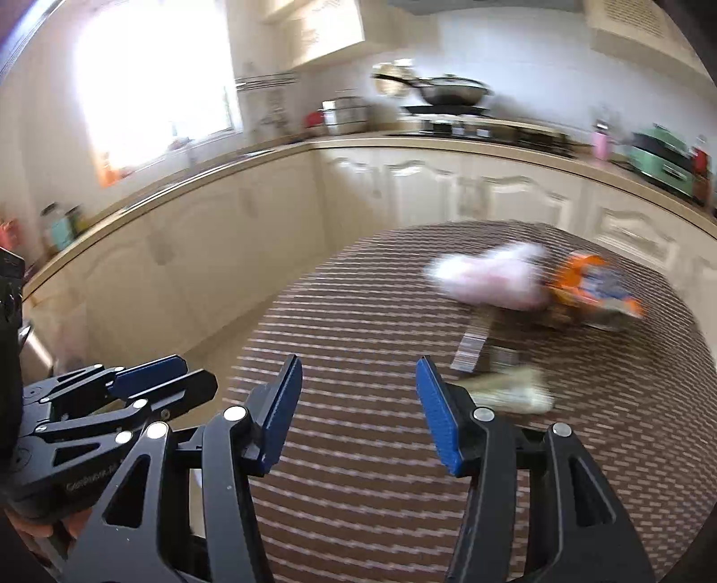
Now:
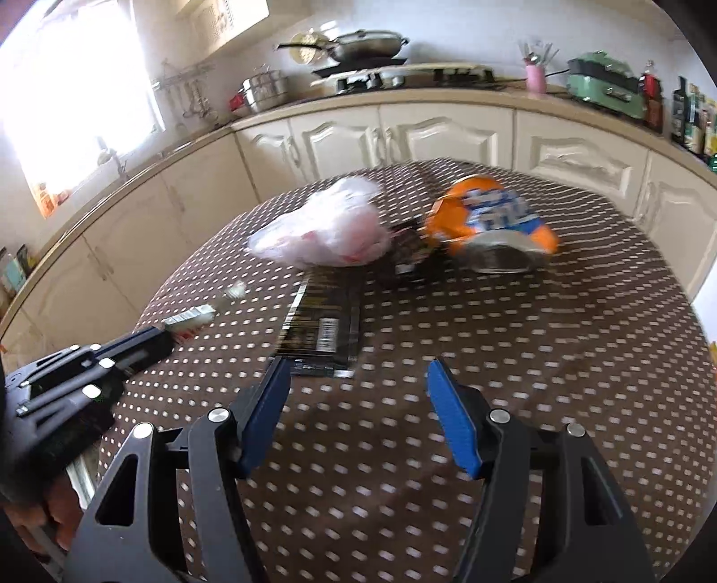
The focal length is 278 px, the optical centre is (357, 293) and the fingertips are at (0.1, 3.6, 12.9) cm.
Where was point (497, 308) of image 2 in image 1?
[599, 355]
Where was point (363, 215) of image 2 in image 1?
[534, 271]
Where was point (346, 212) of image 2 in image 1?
[525, 268]
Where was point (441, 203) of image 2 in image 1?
[567, 270]
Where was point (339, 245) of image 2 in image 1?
[522, 293]
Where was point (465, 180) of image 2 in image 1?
[584, 254]
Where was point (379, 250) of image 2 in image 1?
[543, 302]
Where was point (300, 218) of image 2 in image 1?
[480, 263]
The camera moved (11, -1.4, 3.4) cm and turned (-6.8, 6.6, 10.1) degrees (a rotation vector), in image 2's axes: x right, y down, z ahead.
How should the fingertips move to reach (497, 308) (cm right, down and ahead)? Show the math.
Match in image 1: (599, 355)
Lens distortion: too large to triangulate
Depth by eye ≈ 16.4 cm
Right of the camera ≈ 9.1 cm
Down from the camera ≈ 1.0 cm
From the fingertips = (right, down, depth) - fingertips = (9.1, 1.0, 16.4) - (0.1, 3.6, 12.9) = (9.0, -2.6, 3.5) cm
Between the fingers? no
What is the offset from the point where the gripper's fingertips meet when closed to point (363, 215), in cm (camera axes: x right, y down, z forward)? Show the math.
Match in image 1: (534, 271)
Lens distortion: too large to triangulate
Depth by eye ≈ 17.3 cm
Right of the camera = (x - centre x) · depth / focal length = (363 - 357) · 17.3 / 278 = 0.4 cm
Down from the camera = (y - centre y) · depth / focal length = (215 - 293) · 17.3 / 278 = -4.9 cm
From the fingertips = (right, down, depth) - fingertips = (0.4, -4.9, 17.3) - (0.1, 3.6, 12.9) = (0.3, -8.5, 4.4) cm
Between the fingers? no
